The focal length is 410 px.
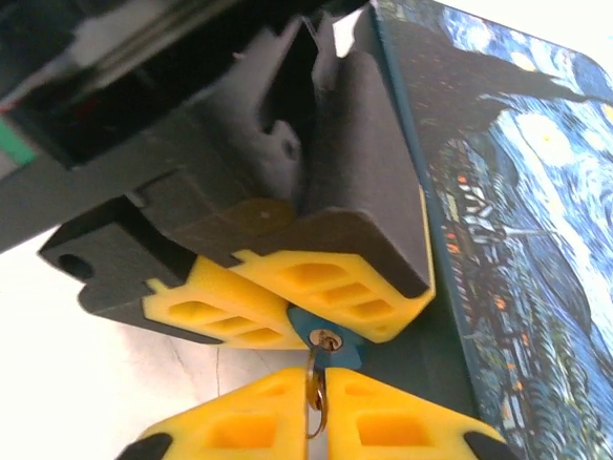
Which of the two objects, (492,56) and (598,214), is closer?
(598,214)

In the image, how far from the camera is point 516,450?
0.083 m

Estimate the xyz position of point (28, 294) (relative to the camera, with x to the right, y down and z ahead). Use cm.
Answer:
(-8.7, 2.0, 12.8)

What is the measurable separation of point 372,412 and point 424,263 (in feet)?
0.091

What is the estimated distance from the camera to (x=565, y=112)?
15.6cm

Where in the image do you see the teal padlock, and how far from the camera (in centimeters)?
(305, 323), 9.2 centimeters

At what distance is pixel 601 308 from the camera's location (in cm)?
11.3

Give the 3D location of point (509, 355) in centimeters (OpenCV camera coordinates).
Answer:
(4.7, 2.9, 9.4)

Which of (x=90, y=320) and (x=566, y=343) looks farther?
(x=90, y=320)

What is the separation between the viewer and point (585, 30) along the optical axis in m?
0.421

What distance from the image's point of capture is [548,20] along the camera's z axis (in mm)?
395

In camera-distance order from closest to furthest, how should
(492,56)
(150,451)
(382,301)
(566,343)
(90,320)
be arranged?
(150,451)
(382,301)
(566,343)
(90,320)
(492,56)

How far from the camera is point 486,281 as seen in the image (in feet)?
0.333

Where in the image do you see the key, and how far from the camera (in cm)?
[315,373], 9.0 cm

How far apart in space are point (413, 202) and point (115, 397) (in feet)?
0.352

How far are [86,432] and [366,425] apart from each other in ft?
0.300

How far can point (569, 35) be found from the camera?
1.308 ft

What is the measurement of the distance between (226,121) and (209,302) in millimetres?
44

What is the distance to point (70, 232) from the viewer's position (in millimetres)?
64
